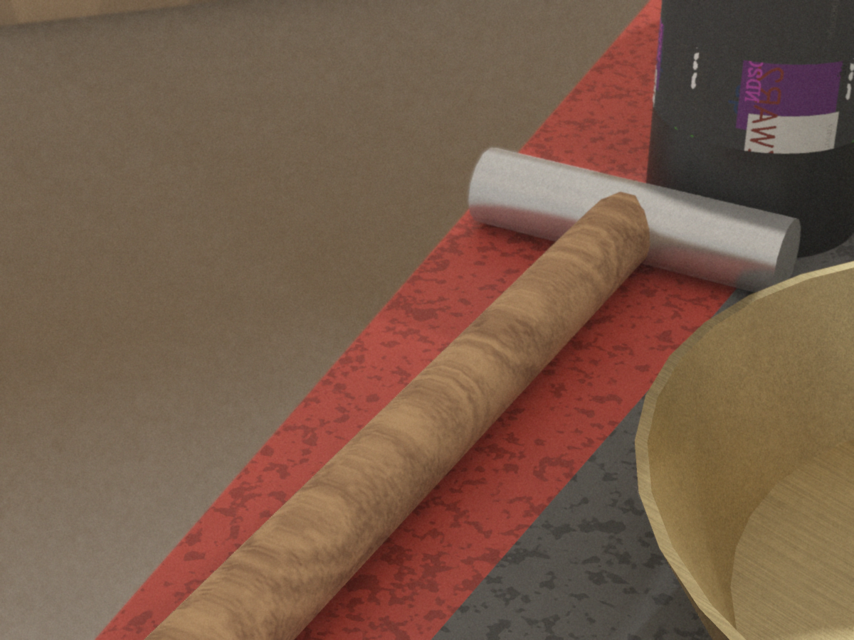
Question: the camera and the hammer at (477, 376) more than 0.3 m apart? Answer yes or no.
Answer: yes

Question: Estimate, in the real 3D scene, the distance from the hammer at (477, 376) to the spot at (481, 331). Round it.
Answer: I get 0.02 m.

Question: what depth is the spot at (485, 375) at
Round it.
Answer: The depth is 0.48 m.

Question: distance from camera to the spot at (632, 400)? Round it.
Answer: The spot at (632, 400) sits about 0.51 m away.

